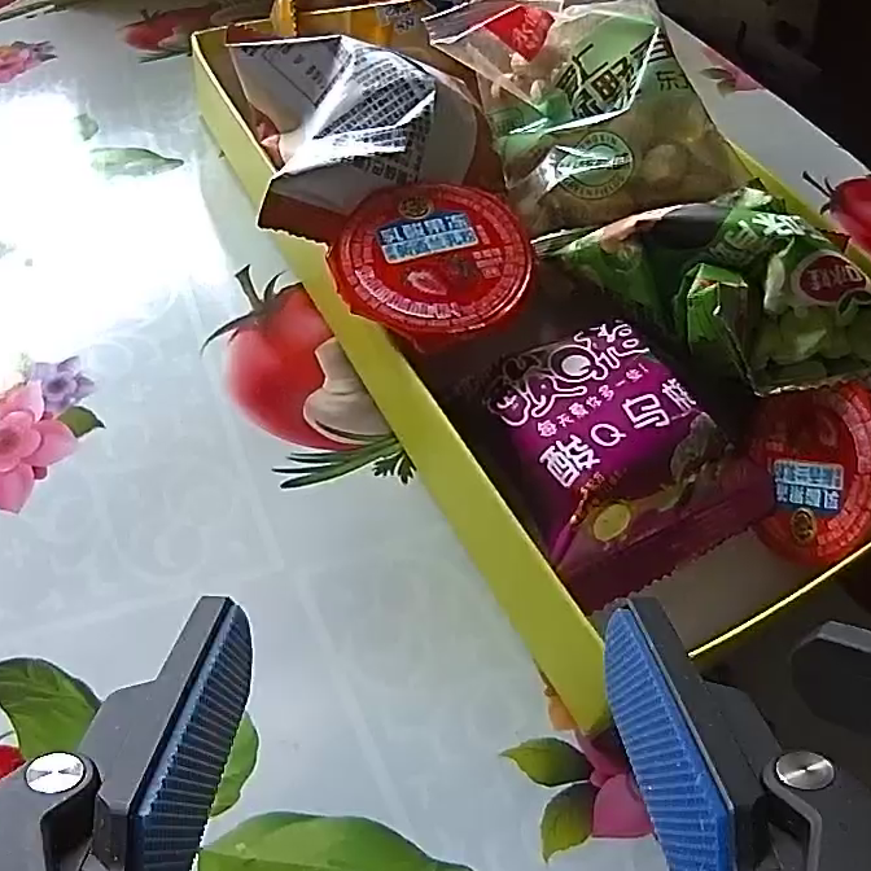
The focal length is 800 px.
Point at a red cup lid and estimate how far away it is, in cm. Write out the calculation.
Location: (429, 259)
Edge pixels: (331, 262), (533, 262)
Size in pixels = 533 − 331 = 202 px
True size ≈ 4.7 cm
Distance = focal length × true size / size in pixels = 800 × 4.7 / 202 = 18.6 cm
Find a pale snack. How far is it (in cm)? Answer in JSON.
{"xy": [603, 131], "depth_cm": 19.8}
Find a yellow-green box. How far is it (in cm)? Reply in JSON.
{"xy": [725, 594], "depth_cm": 17.8}
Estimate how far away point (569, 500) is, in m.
0.157
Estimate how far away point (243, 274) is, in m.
0.241
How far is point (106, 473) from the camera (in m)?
0.190
